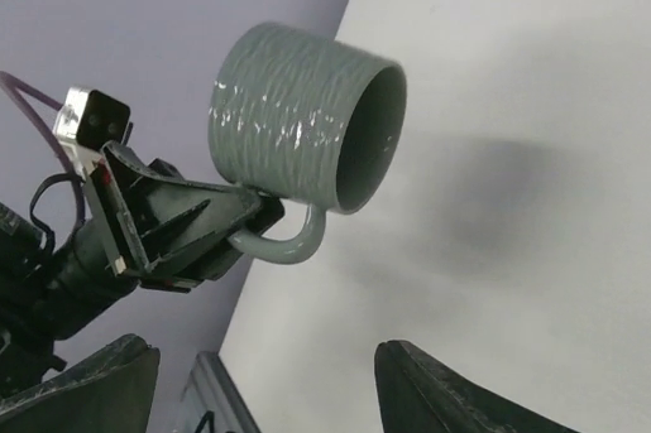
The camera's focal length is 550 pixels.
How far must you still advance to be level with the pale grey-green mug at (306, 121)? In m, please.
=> 0.161
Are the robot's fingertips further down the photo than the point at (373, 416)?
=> no
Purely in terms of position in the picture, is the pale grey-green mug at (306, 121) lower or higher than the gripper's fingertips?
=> higher
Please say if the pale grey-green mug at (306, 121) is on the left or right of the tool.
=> right
